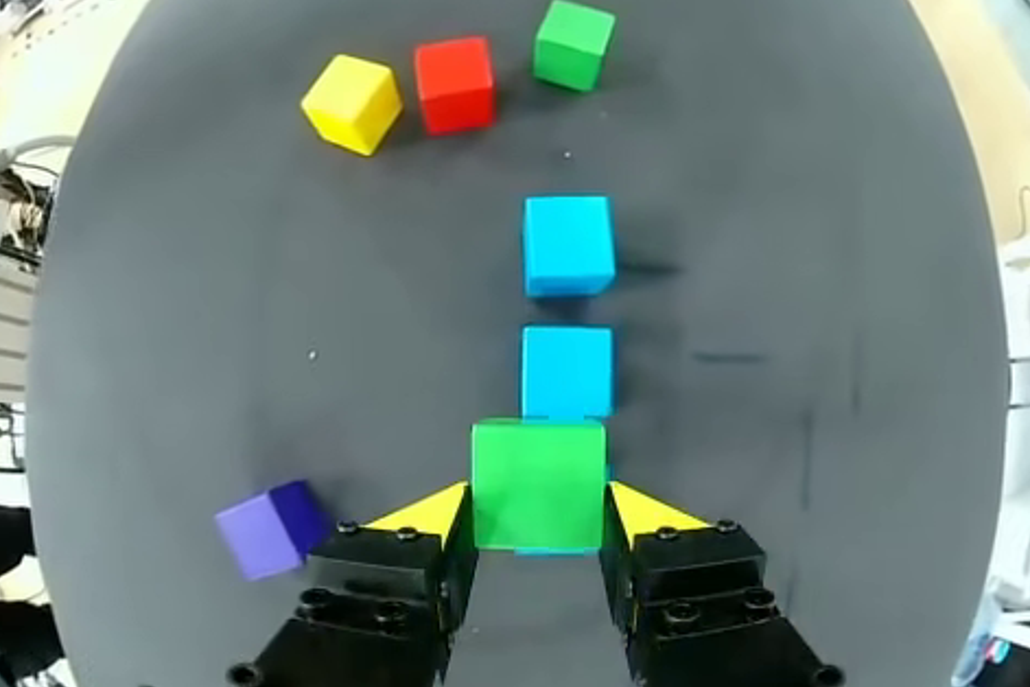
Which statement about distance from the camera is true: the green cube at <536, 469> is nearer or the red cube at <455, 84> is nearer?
the green cube is nearer
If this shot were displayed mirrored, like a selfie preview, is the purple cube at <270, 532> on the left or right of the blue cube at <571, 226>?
right
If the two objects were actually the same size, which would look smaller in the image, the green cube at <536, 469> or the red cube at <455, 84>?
the red cube
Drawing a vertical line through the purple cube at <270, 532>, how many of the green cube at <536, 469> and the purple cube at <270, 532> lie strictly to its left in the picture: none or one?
none
